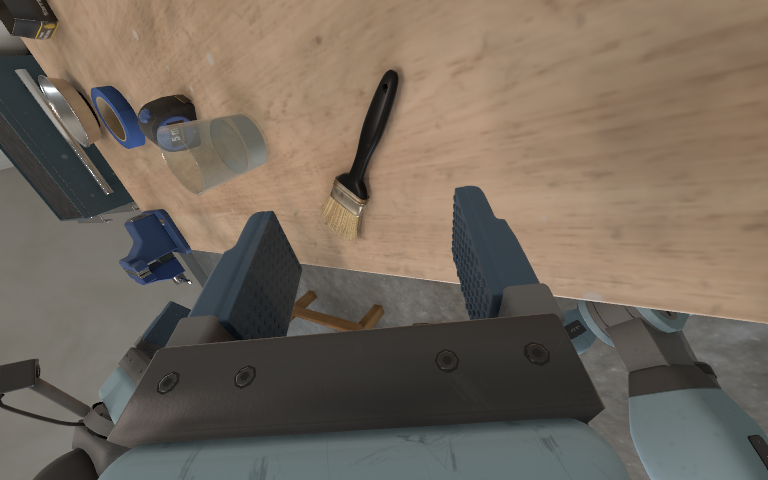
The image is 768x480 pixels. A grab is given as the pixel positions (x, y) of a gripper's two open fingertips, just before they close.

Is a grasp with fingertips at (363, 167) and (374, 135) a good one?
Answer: No

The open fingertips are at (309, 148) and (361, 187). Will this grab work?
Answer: No

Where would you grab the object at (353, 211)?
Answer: [[331, 176], [376, 207]]

